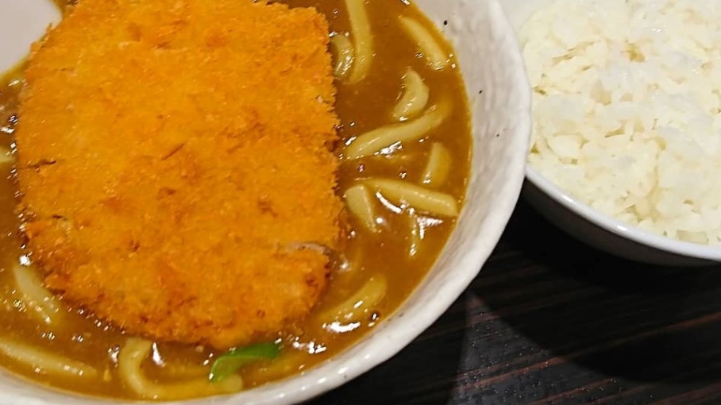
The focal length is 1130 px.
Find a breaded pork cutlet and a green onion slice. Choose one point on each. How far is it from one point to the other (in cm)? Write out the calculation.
Breaded pork cutlet: pixel (182, 145), depth ~ 35.6 cm
Green onion slice: pixel (242, 359), depth ~ 33.0 cm
Offset in the image plane ~ 6.6 cm
Depth offset = 35.6 - 33.0 = 2.6 cm
Distance = sqrt(offset in the image plane**2 + depth offset**2) = sqrt(6.6**2 + 2.6**2) = 7.1 cm
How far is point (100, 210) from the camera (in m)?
0.347
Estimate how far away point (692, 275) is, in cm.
41.0
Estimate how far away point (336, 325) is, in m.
0.341
